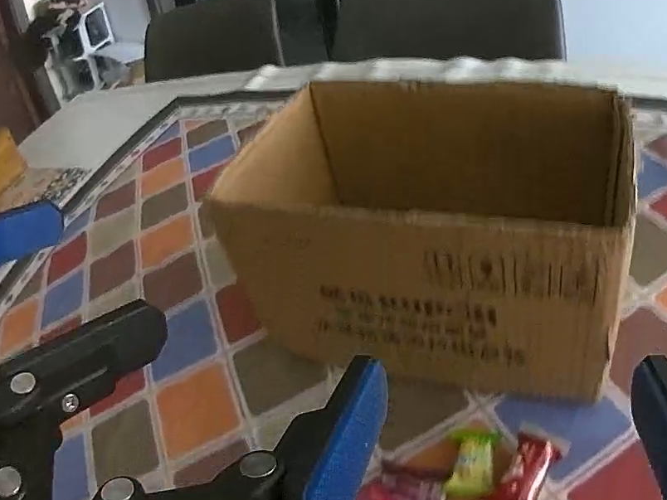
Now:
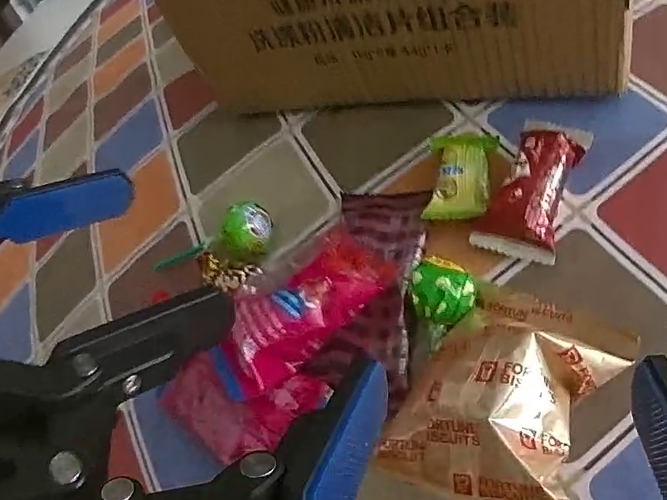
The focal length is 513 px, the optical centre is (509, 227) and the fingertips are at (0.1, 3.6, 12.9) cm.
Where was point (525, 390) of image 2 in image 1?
out of view
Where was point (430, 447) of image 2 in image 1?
out of view
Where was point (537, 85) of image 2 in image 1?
[534, 391]
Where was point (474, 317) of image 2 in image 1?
out of view
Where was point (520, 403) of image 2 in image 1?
out of view
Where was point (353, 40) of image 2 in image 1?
[399, 345]
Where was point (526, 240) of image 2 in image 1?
out of view
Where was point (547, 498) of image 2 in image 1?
out of view
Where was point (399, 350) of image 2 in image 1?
out of view
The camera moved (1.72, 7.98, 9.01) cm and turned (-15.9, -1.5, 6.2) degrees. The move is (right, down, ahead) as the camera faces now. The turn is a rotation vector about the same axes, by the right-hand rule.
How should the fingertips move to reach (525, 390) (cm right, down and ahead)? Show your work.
In image 1: out of view, so can't triangulate
Estimated depth ≈ 13.3 cm
Right of the camera ≈ 0.4 cm
Down from the camera ≈ 4.4 cm
Offset = (right, down, depth) - fingertips = (0.4, 4.4, 13.3) - (0.1, 3.6, 12.9) = (0.3, 0.8, 0.4) cm
Between the fingers? yes
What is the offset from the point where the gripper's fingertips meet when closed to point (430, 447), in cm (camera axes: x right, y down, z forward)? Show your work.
In image 1: out of view, so can't triangulate
Estimated depth ≈ 13.3 cm
Right of the camera ≈ -2.2 cm
Down from the camera ≈ 6.2 cm
Offset = (right, down, depth) - fingertips = (-2.2, 6.2, 13.3) - (0.1, 3.6, 12.9) = (-2.3, 2.6, 0.4) cm
Between the fingers? no
